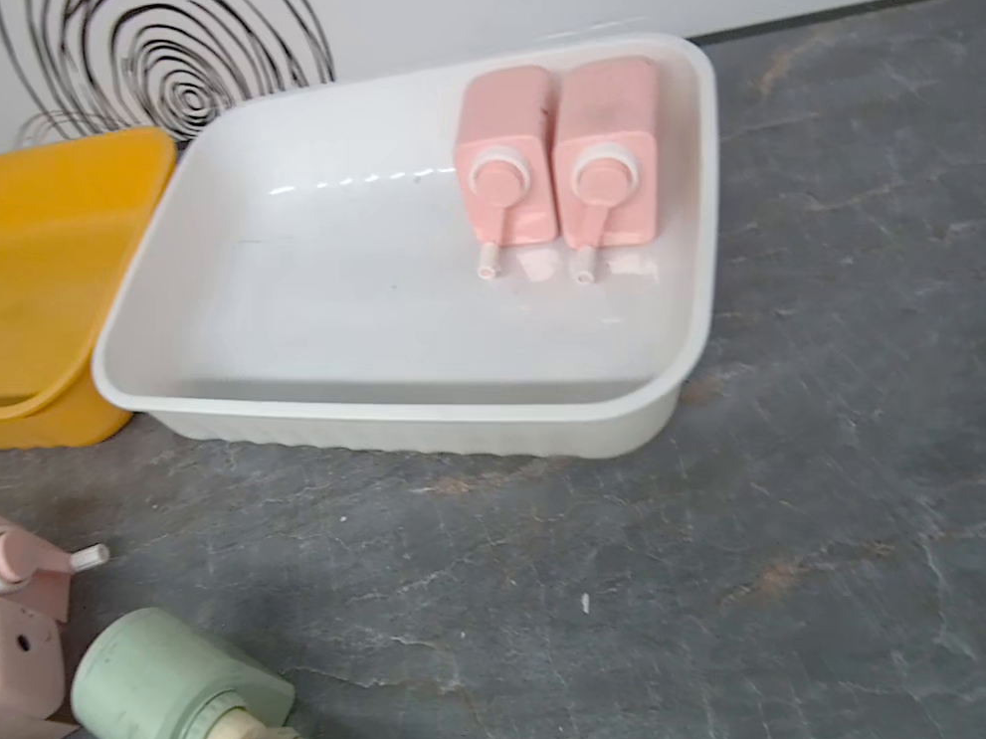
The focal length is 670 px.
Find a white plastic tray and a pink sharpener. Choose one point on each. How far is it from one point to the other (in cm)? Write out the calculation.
White plastic tray: at (307, 319), depth ≈ 46.6 cm
Pink sharpener: at (506, 99), depth ≈ 38.5 cm
Difference in the image plane ≈ 16.5 cm
Depth difference = 46.6 - 38.5 = 8.1 cm
Total distance = √(difference in the image plane² + depth difference²) = √(16.5² + 8.1²) = 18.4 cm
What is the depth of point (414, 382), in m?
0.414
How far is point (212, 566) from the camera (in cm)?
40.2
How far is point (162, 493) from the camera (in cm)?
44.0
